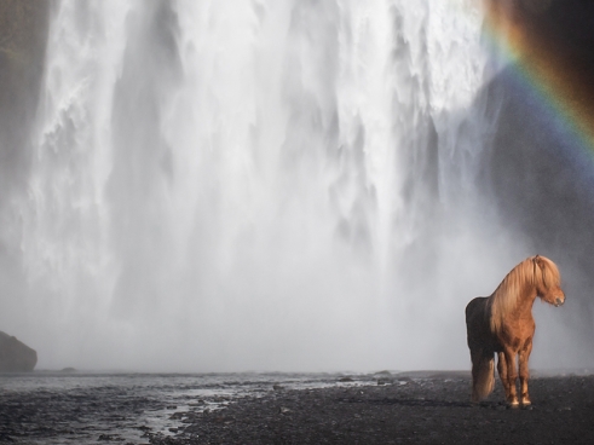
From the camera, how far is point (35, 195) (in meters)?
33.2

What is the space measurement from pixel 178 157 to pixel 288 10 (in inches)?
281

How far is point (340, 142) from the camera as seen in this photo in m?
29.7

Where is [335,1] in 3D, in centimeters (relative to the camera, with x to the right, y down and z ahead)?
(146, -845, 3066)

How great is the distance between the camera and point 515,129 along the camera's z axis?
31.8 metres

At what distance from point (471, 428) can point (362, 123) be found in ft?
70.9

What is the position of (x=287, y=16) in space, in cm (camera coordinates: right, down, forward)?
(-39, -801, 3109)

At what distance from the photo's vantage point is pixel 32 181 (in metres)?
33.4

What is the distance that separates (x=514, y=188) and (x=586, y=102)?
174 inches

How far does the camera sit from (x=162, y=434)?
9.03 m

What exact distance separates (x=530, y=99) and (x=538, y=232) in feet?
17.2

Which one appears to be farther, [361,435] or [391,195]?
[391,195]

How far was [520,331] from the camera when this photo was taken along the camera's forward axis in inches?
429

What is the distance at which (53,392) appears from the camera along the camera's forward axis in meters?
14.6

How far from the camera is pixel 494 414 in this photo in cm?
1033

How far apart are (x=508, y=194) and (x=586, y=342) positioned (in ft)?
20.4

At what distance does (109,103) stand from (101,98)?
45 cm

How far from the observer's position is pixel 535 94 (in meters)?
32.1

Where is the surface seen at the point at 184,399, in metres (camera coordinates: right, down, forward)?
(-1.83, 2.85, 13.32)
